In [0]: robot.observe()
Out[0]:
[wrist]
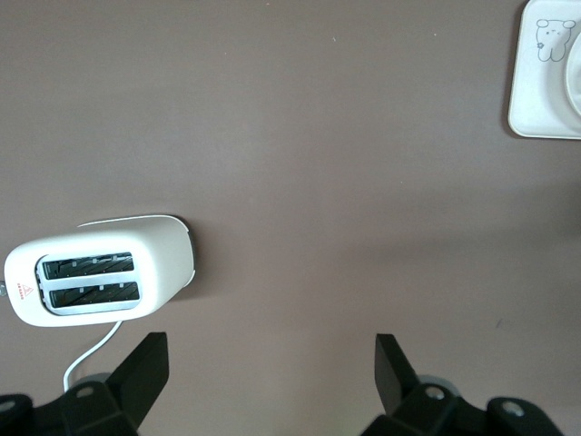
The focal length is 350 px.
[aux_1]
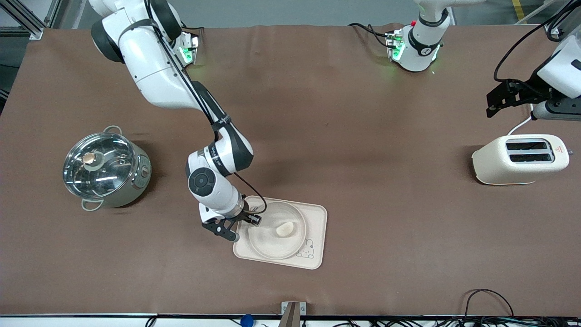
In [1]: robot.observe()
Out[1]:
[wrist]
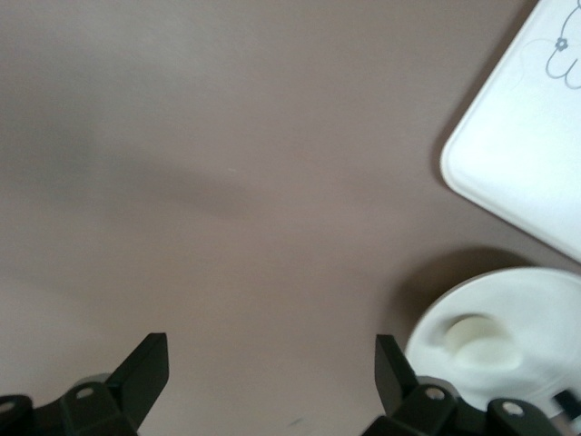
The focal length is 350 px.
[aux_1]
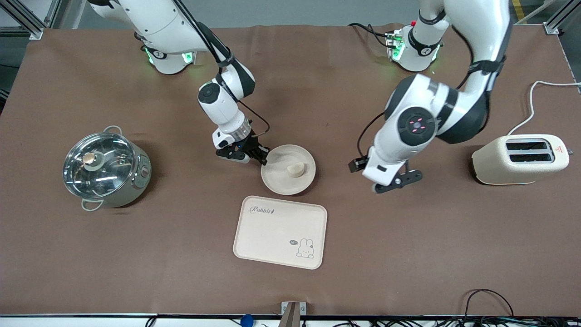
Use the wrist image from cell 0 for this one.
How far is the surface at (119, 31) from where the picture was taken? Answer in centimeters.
58 centimeters
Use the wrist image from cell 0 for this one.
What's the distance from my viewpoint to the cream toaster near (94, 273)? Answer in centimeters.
49 centimeters
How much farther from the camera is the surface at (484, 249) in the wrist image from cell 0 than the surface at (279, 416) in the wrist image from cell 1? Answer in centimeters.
19 centimeters
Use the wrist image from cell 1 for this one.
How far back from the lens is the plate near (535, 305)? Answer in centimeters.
35 centimeters
